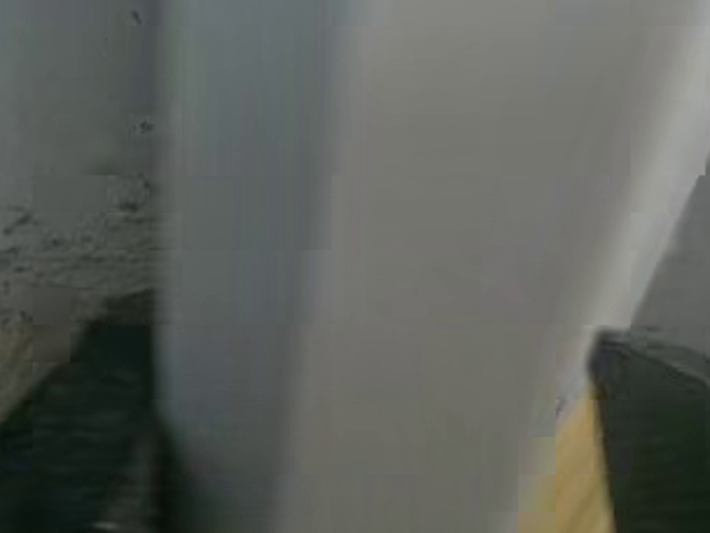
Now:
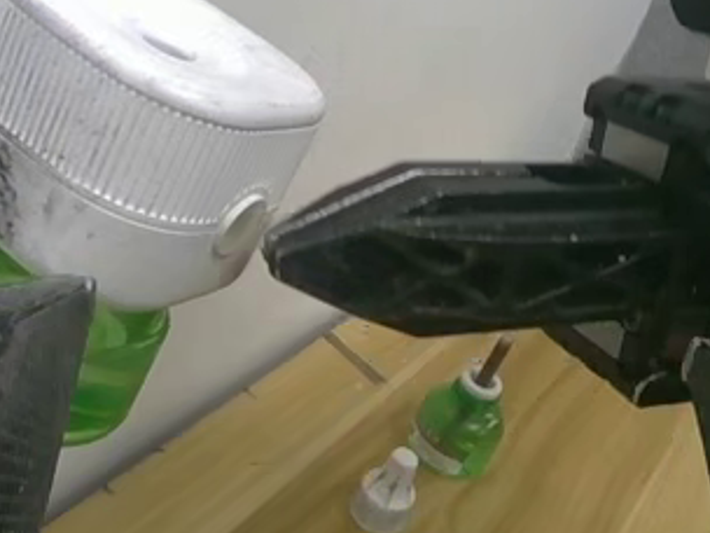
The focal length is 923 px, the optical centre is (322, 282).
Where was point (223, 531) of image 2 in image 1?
out of view
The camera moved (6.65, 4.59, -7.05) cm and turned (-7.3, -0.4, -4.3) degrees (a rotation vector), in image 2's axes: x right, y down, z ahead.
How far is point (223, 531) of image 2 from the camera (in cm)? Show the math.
In image 1: out of view, so can't triangulate
Depth ≈ 39.0 cm
